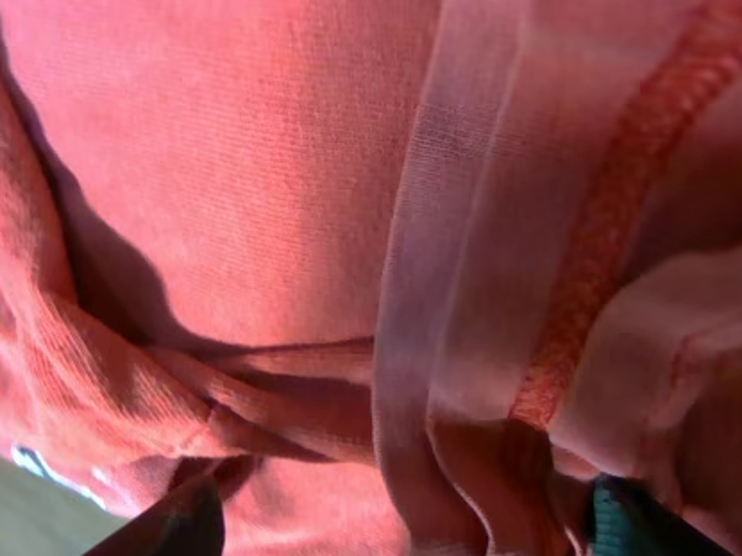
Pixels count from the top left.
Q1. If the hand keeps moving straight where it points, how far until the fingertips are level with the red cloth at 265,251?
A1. about 2.8 centimeters

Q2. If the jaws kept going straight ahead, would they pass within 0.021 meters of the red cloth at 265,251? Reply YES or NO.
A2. NO

